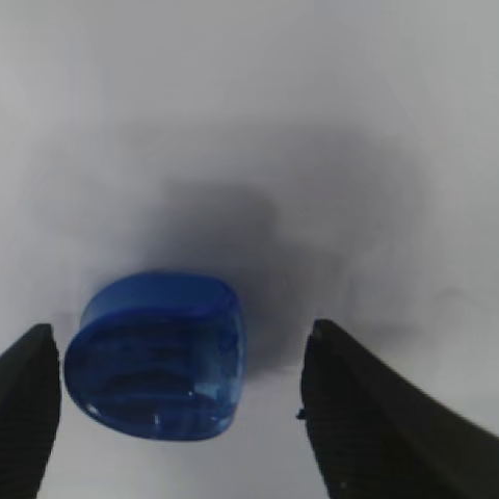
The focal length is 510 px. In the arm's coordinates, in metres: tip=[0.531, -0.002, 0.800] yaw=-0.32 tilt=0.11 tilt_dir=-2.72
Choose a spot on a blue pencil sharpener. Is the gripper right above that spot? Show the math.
Blue pencil sharpener: pixel (154, 368)
Spot straight below the gripper: (178, 337)
Error right in the picture ≈ -0.005 m
Error up in the picture ≈ -0.004 m
Picture right, in the arm's axes = (cos(yaw), sin(yaw)) = (cos(-0.32), sin(-0.32)) = (0.949, -0.315)
Picture up, in the arm's axes = (-sin(yaw), cos(yaw)) = (0.315, 0.949)
Move = error right * picture right + error up * picture up = -0.005 * (0.949, -0.315) + (-0.004) * (0.315, 0.949) = (-0.006, -0.002) m
Goal = tip + move = (0.531, -0.002) + (-0.006, -0.002) = (0.525, -0.004) m
Length of the move = sqrt((-0.006)^2 + (-0.002)^2) = 0.006 m
Lined up (within 0.02 m)? 0.006 < 0.02, so yes
